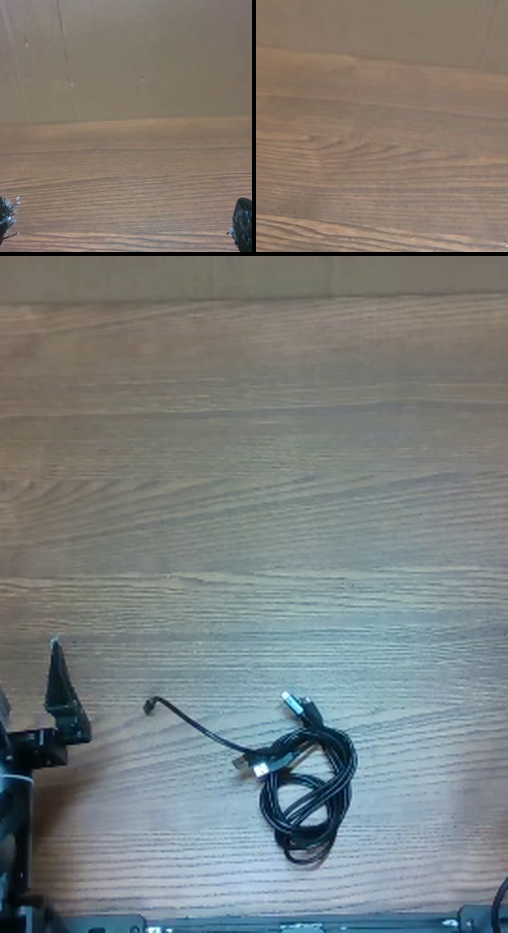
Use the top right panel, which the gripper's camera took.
Pixel [419, 126] to pixel [465, 41], how far (centimeters)? Round it. Reply in plain English.
=> The distance of pixel [419, 126] from pixel [465, 41] is about 23 centimetres.
pixel [444, 123] further from lens than pixel [451, 37]
(yes/no)
=> No.
From where the camera is, is pixel [410, 240] the more distant one compared to pixel [465, 41]? (yes/no)
=> No.
please estimate depth for pixel [499, 51]
I need it in centimeters. Round it. Reply in plain English.
=> The scene depth at pixel [499, 51] is 60 centimetres.
Quick one: depth of pixel [419, 126] (centimeters)? Round it. Reply in plain English.
=> The distance between the lens and pixel [419, 126] is 45 centimetres.
